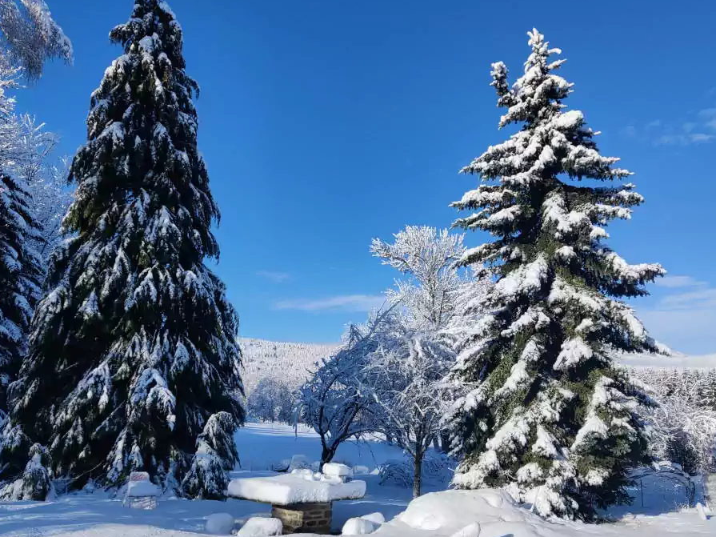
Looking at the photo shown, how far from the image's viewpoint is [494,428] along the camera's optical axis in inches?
455

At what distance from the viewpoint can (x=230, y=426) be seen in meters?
10.6

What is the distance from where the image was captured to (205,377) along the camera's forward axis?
1120 centimetres

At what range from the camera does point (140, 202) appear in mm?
11447

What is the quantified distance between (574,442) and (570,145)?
6.75 meters

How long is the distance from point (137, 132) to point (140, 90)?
3.56 ft

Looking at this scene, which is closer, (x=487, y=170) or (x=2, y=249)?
(x=487, y=170)

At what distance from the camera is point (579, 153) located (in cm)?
1179

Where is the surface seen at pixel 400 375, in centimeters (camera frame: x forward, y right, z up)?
(1722, 148, -376)

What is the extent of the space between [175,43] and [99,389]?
8.63 meters

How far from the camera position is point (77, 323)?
36.1 feet

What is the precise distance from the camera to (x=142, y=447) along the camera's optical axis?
1003 cm

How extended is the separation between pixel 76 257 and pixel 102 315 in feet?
5.06

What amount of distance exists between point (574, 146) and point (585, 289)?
11.7ft

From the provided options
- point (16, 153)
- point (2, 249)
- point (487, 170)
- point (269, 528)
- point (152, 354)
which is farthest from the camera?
point (16, 153)

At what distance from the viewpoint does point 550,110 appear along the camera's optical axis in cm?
1260

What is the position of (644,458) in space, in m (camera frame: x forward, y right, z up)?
(10.48, 6.08, -4.05)

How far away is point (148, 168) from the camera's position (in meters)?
12.1

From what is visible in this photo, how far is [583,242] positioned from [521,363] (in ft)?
10.3

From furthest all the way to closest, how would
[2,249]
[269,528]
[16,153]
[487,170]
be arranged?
[16,153]
[2,249]
[487,170]
[269,528]

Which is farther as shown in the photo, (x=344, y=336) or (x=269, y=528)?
(x=344, y=336)

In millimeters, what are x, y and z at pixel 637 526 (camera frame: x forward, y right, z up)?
(9967, 5665, -5236)

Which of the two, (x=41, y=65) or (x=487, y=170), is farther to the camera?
(x=487, y=170)
